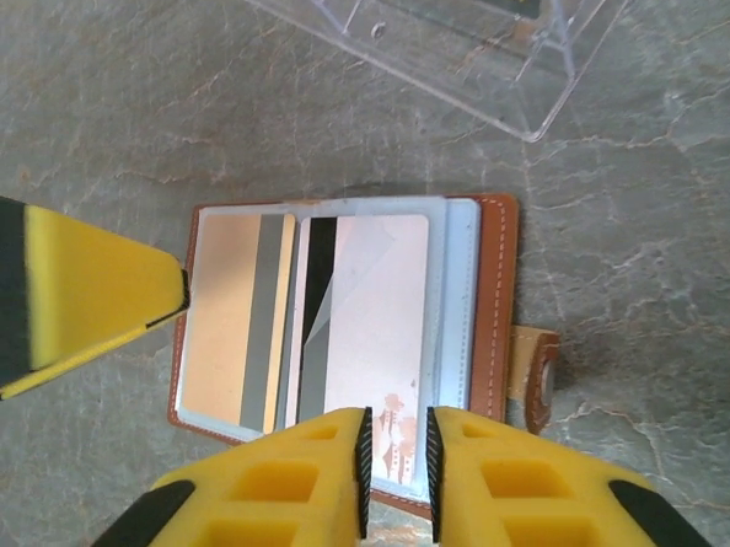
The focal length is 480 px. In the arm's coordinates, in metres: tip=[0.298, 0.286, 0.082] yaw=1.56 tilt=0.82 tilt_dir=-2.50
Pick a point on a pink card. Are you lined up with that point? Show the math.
Pink card: at (381, 301)
Where the gripper would land if it went straight down: (506, 395)
Gap right in the image: about -0.040 m
Gap up in the image: about 0.029 m
Image right, in the arm's axes = (cos(yaw), sin(yaw)) = (cos(1.56), sin(1.56)) = (0.011, 1.000)
Image up, in the arm's axes = (-sin(yaw), cos(yaw)) = (-1.000, 0.011)
Move = gap right * image right + gap up * image up = -0.040 * (0.011, 1.000) + 0.029 * (-1.000, 0.011) = (-0.029, -0.040) m
New position = tip + move = (0.298, 0.286) + (-0.029, -0.040) = (0.269, 0.246) m
Distance to move = sqrt((-0.029)^2 + (-0.040)^2) = 0.049 m
Lined up (within 0.02 m)? 0.049 >= 0.02, so no
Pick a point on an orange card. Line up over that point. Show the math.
Orange card: at (221, 326)
Where the gripper would land if it went straight down: (506, 395)
Gap right in the image: about -0.122 m
Gap up in the image: about 0.021 m
Image right, in the arm's axes = (cos(yaw), sin(yaw)) = (cos(1.56), sin(1.56)) = (0.011, 1.000)
Image up, in the arm's axes = (-sin(yaw), cos(yaw)) = (-1.000, 0.011)
Move = gap right * image right + gap up * image up = -0.122 * (0.011, 1.000) + 0.021 * (-1.000, 0.011) = (-0.022, -0.122) m
New position = tip + move = (0.298, 0.286) + (-0.022, -0.122) = (0.276, 0.164) m
Distance to move = sqrt((-0.022)^2 + (-0.122)^2) = 0.124 m
Lined up before moving (within 0.02 m)? 0.124 >= 0.02, so no
